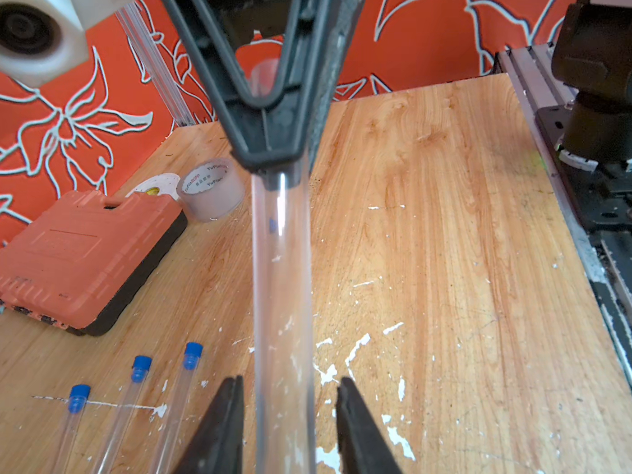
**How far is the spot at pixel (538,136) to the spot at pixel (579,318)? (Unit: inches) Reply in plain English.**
A straight line from the spot at pixel (538,136) to the spot at pixel (579,318) would be 9.6 inches long.

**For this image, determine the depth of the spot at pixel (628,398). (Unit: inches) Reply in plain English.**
Looking through the camera, the spot at pixel (628,398) is about 8.4 inches away.

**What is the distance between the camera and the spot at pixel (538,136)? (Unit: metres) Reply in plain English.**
The spot at pixel (538,136) has a depth from the camera of 0.400 metres.

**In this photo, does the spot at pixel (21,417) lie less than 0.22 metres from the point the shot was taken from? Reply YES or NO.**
NO

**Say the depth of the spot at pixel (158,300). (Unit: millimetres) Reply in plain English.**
Seen from the camera, the spot at pixel (158,300) lies at a depth of 367 millimetres.

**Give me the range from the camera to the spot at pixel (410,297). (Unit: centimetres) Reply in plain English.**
The camera is separated from the spot at pixel (410,297) by 29.4 centimetres.

